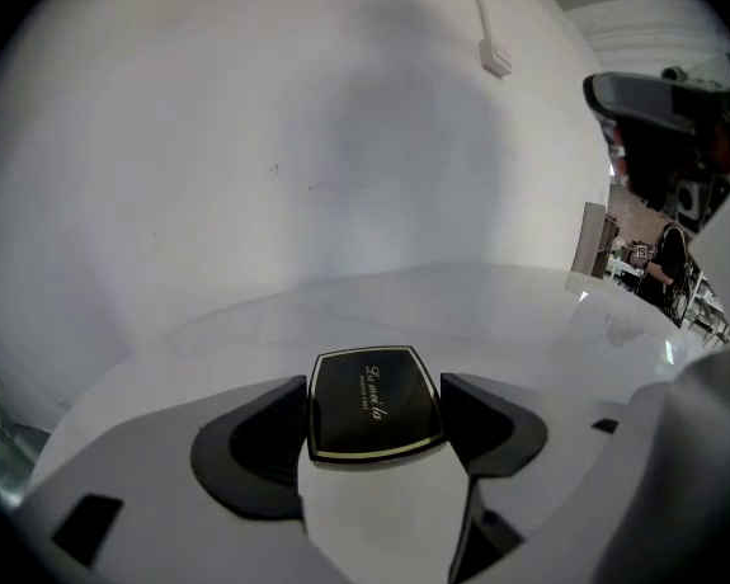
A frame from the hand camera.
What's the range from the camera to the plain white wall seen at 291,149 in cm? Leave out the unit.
26.4

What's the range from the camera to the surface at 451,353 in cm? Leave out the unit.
22.0

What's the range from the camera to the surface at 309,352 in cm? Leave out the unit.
23.4

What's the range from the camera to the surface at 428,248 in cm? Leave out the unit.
43.9

